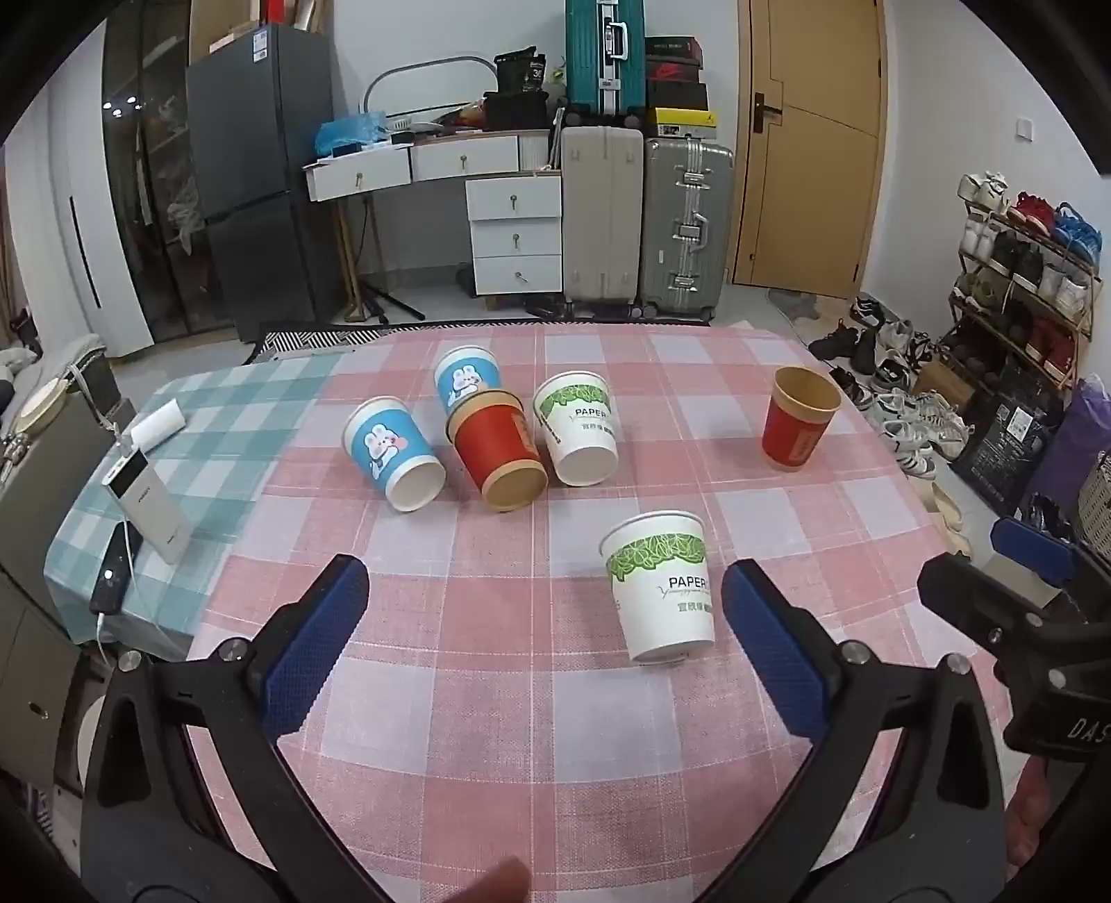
The red cup seen at 487,431: how long?
Options: 10.5 centimetres | 6.2 centimetres
Answer:
10.5 centimetres
Tell me the width of the white cup seen at 573,406 in the real world.
Options: 8.5 centimetres | 6.0 centimetres | 12.0 centimetres | 4.3 centimetres
Answer:
6.0 centimetres
Next: overall length of the white cup seen at 573,406.
Options: 10.4 centimetres | 2.8 centimetres | 4.3 centimetres | 6.7 centimetres
Answer:
10.4 centimetres
Can you estimate how wide the red cup seen at 487,431 actually is?
Options: 6.0 centimetres | 3.3 centimetres
Answer:
6.0 centimetres
